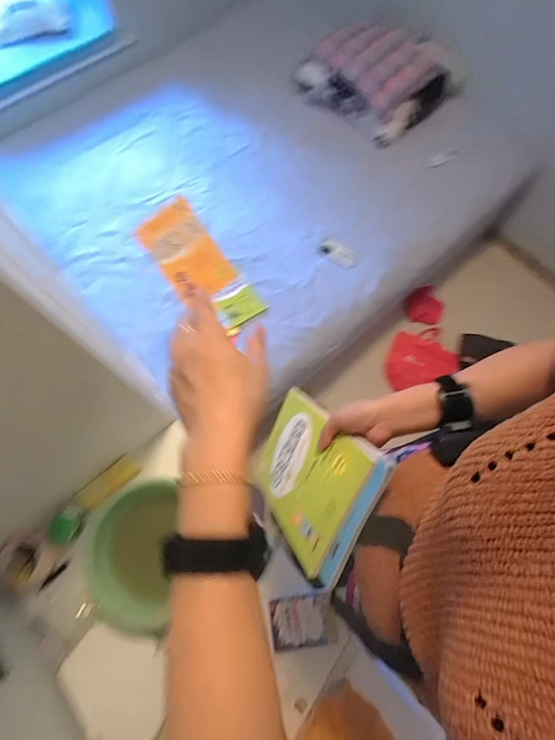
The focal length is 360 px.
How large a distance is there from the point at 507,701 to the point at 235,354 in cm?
25.2

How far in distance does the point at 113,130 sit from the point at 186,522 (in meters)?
1.93

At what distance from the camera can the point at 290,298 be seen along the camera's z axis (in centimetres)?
142.4

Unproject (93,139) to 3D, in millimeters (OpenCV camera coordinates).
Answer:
(-830, -1036, 1650)

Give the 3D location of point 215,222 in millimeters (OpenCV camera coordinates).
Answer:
(-286, -674, 1672)

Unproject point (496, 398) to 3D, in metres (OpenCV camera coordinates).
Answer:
(0.247, 0.032, 0.405)

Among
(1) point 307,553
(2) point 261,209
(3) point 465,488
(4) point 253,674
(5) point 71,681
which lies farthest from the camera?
(2) point 261,209

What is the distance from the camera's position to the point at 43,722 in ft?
2.08

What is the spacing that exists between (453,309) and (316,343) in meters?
0.85

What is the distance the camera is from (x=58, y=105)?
5.246 ft

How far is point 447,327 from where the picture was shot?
174.9 centimetres

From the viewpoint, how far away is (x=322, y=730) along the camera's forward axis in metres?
0.70

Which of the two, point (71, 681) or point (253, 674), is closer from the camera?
point (253, 674)

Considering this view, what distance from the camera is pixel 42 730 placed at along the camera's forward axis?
2.046 feet

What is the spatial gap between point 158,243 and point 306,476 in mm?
694

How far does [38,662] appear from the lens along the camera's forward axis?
710 mm

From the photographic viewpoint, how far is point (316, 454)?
1.608 feet

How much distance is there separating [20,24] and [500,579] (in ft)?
7.55

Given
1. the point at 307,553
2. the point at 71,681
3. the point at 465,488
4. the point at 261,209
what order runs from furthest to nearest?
the point at 261,209
the point at 71,681
the point at 307,553
the point at 465,488

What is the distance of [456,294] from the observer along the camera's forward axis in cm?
178.2

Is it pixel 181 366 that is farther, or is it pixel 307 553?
pixel 307 553

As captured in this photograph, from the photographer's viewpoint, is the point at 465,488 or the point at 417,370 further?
the point at 417,370

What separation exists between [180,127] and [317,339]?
3.590 ft
